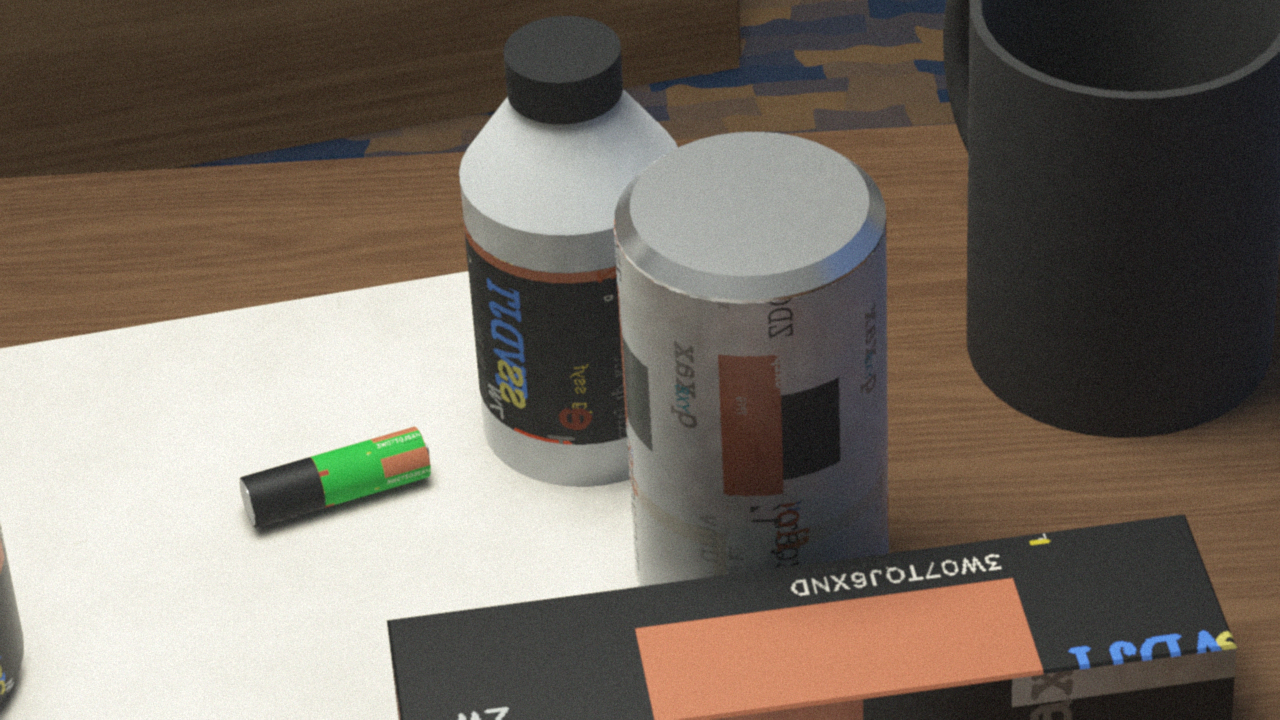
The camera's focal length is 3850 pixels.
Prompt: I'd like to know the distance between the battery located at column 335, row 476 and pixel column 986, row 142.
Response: 19.4 cm.

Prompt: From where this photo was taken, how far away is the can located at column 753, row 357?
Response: 91.9 cm.

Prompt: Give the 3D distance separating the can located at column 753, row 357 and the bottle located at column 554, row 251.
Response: 8.9 cm.

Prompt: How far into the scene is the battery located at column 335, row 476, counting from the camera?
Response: 102.8 cm.

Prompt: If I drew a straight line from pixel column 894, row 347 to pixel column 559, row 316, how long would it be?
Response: 12.2 cm.

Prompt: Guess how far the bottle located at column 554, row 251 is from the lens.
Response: 98.8 cm.

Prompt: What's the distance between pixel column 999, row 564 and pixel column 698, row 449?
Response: 8.0 cm.

